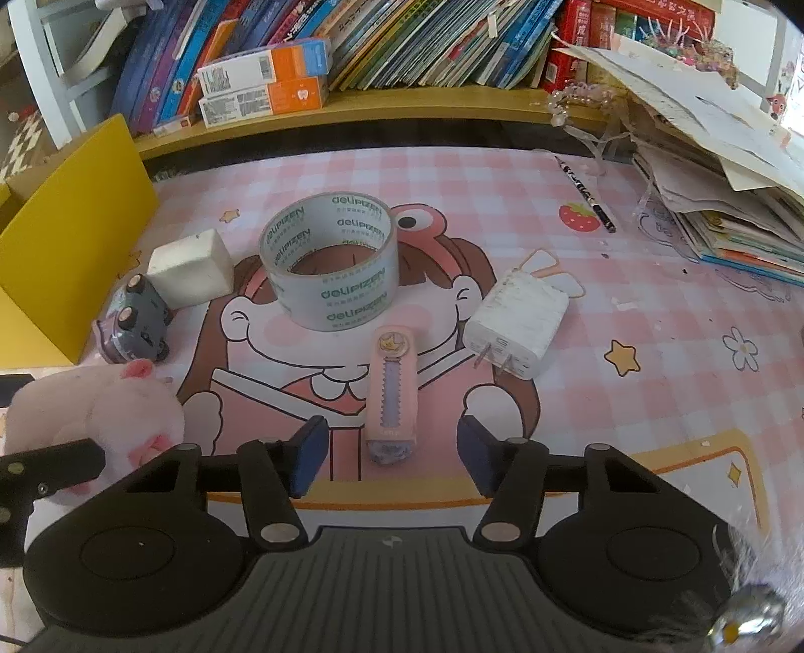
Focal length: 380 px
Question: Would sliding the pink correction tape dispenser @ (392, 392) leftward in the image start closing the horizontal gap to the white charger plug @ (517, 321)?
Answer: no

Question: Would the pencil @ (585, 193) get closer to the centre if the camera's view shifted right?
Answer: yes

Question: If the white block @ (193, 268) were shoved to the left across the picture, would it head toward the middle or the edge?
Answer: the edge

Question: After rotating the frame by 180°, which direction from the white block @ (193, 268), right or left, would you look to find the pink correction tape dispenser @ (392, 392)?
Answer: left

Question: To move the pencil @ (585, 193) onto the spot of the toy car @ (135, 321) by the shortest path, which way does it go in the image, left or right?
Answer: left

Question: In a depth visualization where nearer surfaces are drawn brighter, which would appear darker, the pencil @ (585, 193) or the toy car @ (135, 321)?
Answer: the pencil

